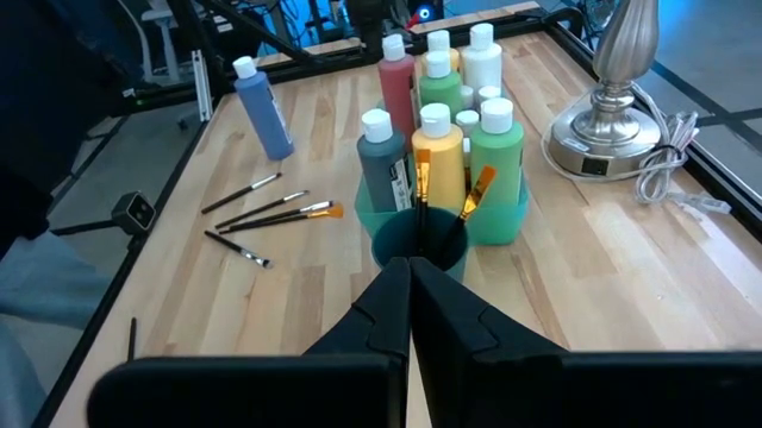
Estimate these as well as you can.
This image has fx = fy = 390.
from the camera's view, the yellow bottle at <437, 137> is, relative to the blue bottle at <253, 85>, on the right.
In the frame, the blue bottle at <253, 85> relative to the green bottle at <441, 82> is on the left.
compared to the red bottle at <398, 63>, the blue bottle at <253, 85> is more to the left in this shot.
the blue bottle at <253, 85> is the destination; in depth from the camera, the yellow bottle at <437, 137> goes farther
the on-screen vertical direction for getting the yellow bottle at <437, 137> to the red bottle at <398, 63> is up
